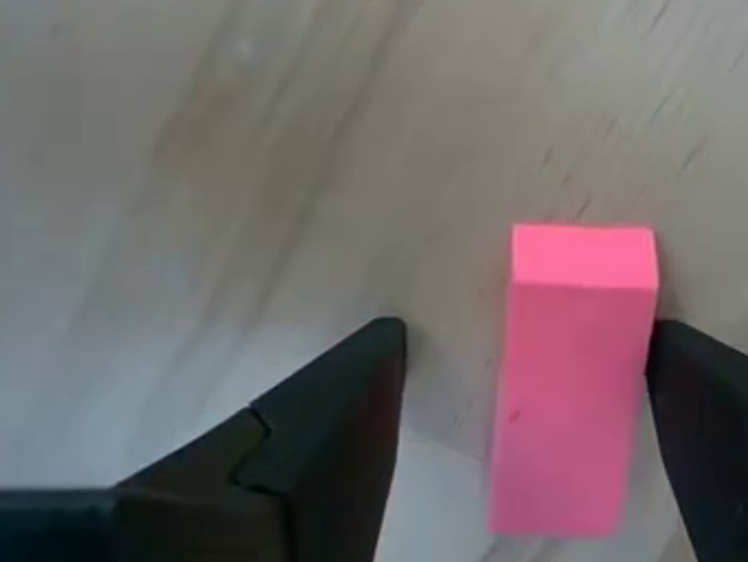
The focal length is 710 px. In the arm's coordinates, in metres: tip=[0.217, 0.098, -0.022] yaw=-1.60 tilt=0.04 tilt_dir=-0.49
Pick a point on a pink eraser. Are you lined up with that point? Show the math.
Pink eraser: pixel (571, 378)
Where the gripper would land: (538, 356)
Error right in the picture ≈ 0.003 m
Error up in the picture ≈ 0.002 m
Picture right, in the arm's axes = (cos(yaw), sin(yaw)) = (cos(-1.60), sin(-1.60)) = (-0.029, -1.000)
Picture up, in the arm's axes = (-sin(yaw), cos(yaw)) = (1.000, -0.029)
Move = error right × picture right + error up × picture up = 0.003 × (-0.029, -1.000) + 0.002 × (1.000, -0.029) = (0.002, -0.003) m
New position = tip + move = (0.217, 0.098) + (0.002, -0.003) = (0.219, 0.095) m
Distance to move = √(0.002² + (-0.003)²) = 0.004 m
Lined up (within 0.02 m)? 0.004 < 0.02, so yes
